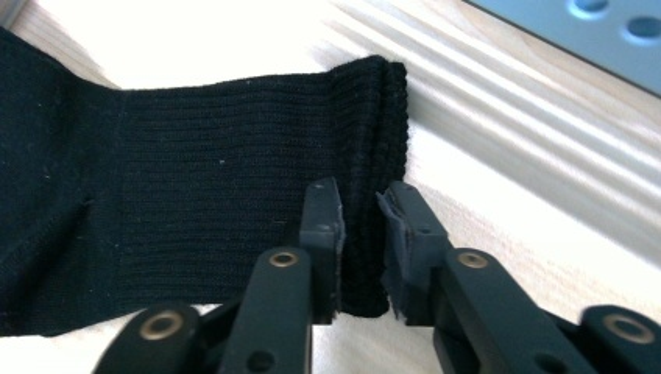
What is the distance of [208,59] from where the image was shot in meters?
0.130

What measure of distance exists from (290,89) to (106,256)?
0.261 feet

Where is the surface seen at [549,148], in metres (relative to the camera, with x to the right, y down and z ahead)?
(0.071, -0.012, 0.109)

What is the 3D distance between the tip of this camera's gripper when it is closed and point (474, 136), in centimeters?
4.6

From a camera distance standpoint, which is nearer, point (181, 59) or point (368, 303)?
point (368, 303)

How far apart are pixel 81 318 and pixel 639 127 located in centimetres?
18.6

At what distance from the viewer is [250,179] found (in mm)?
103

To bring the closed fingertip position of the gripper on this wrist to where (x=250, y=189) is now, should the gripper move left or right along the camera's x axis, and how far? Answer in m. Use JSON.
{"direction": "left", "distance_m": 0.033}

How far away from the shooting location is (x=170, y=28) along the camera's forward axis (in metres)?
0.134

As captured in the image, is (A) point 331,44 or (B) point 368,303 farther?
(A) point 331,44

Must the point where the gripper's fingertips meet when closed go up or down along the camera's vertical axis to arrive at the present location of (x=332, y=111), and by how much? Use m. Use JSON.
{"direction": "up", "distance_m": 0.030}

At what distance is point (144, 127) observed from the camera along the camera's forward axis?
0.115 metres

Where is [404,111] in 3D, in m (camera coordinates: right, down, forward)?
(0.022, -0.023, 0.102)

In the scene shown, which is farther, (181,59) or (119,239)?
(181,59)

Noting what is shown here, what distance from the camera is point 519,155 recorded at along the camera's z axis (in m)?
0.110

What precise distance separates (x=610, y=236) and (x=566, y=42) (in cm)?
6.2

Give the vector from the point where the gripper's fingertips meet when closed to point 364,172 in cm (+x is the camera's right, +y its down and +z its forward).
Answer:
(0.1, -1.0, -1.8)

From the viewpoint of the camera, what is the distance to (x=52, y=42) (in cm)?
14.2

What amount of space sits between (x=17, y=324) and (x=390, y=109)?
0.135 m

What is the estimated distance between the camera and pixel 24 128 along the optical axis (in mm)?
113

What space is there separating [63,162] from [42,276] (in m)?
0.038

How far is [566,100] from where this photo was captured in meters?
0.109

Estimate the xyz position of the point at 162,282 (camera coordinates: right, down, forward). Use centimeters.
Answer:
(-5.1, 2.9, 10.2)

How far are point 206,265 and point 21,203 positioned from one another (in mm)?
67

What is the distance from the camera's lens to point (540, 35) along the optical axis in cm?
11.0
